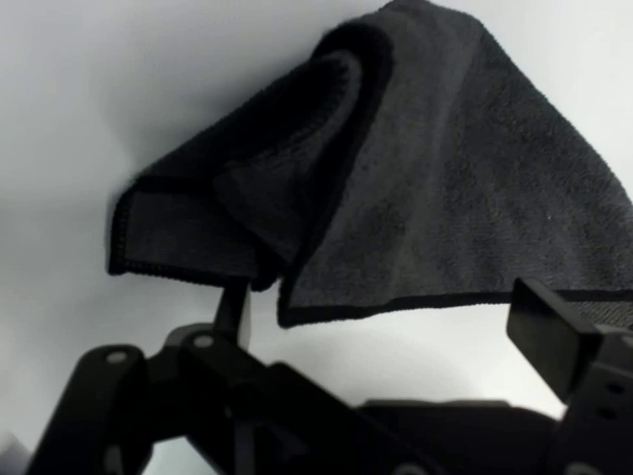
Does the surface at <28, 94> or the towel seen at <454, 172> sit farther from the camera?
The towel seen at <454, 172>
How far is the surface at <508, 176> from where the picture was taken?
9.7 inches
Along the viewing direction, how far away is the surface at <593, 270>?
9.8 inches
Quick one: depth of the surface at <86, 365>?
4.0 inches
Looking at this photo, what's the depth of the surface at <587, 381>?
3.8 inches
What is the true 3D distance from the surface at <508, 176> to the towel seen at <454, 172>?
1.1 inches
In the actual world, the surface at <86, 365> is how far from the surface at <384, 83>?
4.1 inches
Now find how far the surface at <587, 381> is from the surface at <593, 270>.
6.9 inches
